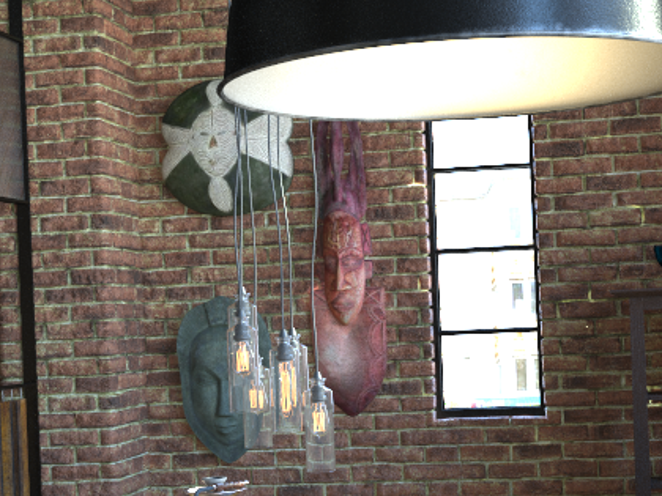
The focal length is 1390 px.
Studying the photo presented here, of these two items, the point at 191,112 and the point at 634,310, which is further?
the point at 191,112

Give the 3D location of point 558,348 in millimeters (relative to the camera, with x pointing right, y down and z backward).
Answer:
(840, 372, -5078)

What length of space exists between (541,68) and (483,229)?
3579 millimetres

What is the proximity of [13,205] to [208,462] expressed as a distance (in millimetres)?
1215

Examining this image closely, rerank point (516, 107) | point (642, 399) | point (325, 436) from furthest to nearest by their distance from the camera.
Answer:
point (642, 399) > point (325, 436) > point (516, 107)

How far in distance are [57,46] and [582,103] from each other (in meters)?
3.73

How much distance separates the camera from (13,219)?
515 cm

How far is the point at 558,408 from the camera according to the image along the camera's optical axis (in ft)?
16.6

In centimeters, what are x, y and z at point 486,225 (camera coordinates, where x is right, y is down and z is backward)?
(59, -8, -527)

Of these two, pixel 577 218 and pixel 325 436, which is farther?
pixel 577 218

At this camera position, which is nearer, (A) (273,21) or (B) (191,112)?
(A) (273,21)

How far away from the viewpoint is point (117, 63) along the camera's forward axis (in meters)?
5.29

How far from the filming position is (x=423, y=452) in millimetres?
5162

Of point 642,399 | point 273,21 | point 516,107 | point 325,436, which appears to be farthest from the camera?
point 642,399

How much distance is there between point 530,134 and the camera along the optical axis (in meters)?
5.21

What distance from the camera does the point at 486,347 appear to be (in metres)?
5.25

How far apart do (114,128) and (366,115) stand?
3.60m

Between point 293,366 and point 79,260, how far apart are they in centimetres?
171

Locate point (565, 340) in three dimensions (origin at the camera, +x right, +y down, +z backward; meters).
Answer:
(0.86, 0.34, -5.06)

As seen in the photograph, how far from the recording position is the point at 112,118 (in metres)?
5.21

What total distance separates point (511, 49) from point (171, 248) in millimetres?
3778

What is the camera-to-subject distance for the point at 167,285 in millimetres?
5406

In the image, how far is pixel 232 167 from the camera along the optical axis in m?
5.22
